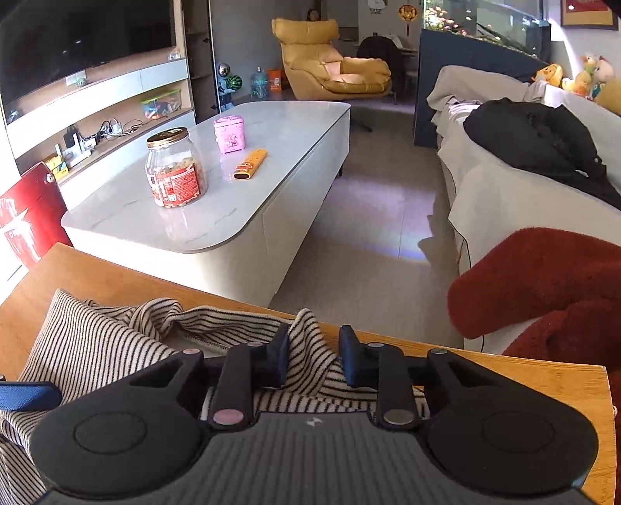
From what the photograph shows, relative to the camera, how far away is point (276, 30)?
5.787ft

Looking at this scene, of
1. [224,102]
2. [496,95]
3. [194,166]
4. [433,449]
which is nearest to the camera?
[433,449]

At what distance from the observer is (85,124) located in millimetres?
1460

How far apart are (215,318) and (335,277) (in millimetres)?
827

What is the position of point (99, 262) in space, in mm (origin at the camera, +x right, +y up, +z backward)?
(-213, 1, -230)

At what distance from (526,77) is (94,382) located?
91.42 inches

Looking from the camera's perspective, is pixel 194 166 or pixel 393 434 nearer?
pixel 393 434

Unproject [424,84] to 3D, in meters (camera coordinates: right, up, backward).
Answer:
(0.747, 1.215, -1.585)

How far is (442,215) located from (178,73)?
2.406m

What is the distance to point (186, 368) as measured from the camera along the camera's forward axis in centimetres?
7.6

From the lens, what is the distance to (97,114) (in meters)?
1.528

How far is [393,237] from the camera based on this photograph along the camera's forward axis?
3.620 feet

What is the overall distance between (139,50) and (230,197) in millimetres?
2197

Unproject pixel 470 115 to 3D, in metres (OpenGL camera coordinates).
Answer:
(0.582, 0.549, -0.857)

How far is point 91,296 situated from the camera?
19.7cm

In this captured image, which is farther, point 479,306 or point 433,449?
point 479,306

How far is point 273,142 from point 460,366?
80.7cm

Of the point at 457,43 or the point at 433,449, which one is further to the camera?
the point at 457,43

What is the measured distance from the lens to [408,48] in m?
3.094

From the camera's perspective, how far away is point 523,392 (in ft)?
0.173

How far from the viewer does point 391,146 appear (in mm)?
1876

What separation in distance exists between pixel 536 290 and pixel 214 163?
73.3 cm

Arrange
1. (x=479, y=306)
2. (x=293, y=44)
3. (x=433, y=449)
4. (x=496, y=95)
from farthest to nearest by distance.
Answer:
(x=293, y=44)
(x=496, y=95)
(x=479, y=306)
(x=433, y=449)
